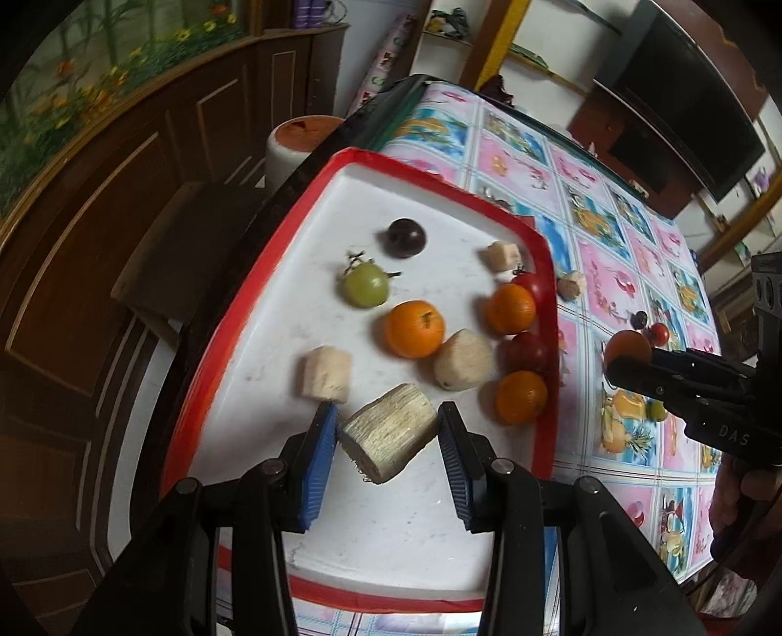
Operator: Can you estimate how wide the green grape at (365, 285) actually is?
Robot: Around 2.8 cm, I'd say.
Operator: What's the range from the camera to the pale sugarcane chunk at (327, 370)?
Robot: The pale sugarcane chunk at (327, 370) sits about 14.5 cm away.
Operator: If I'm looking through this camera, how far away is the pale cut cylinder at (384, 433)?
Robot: Roughly 10.3 cm.
